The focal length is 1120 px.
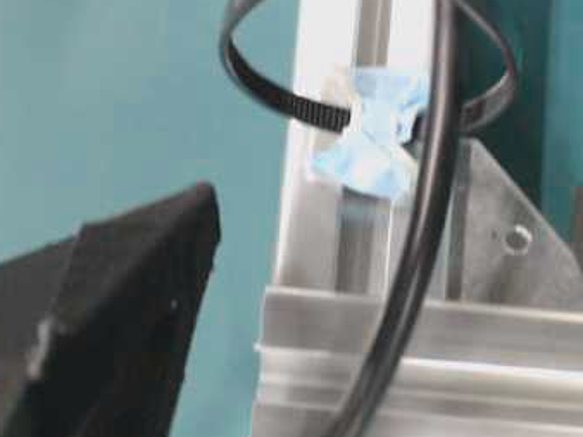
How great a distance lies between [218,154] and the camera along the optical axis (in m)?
0.227

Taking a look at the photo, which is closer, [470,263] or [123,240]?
[123,240]

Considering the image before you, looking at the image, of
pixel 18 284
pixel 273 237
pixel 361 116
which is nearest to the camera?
pixel 18 284

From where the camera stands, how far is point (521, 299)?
0.628ft

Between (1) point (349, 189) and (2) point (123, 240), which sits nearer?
(2) point (123, 240)

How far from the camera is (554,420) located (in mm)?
186

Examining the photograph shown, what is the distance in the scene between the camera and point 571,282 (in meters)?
0.192

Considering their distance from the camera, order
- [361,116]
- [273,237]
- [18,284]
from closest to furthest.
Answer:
[18,284] < [361,116] < [273,237]

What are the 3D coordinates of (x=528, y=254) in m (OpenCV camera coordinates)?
(0.041, 0.006, 0.194)

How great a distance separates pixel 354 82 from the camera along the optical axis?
0.190 m

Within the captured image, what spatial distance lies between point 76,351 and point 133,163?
0.127 m

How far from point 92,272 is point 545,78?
0.446ft

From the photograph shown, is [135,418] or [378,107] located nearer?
[135,418]

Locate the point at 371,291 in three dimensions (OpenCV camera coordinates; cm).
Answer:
(1.4, 1.2, 18.9)

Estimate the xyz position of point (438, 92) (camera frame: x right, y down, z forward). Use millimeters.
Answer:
(25, -21, 185)

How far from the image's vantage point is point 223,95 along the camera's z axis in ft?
0.755

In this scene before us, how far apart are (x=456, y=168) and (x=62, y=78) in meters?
0.088

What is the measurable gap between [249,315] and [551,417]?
0.063 meters

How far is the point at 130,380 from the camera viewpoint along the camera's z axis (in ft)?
0.428

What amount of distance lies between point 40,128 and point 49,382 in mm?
140

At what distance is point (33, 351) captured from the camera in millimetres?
98

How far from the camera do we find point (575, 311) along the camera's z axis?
0.623 ft
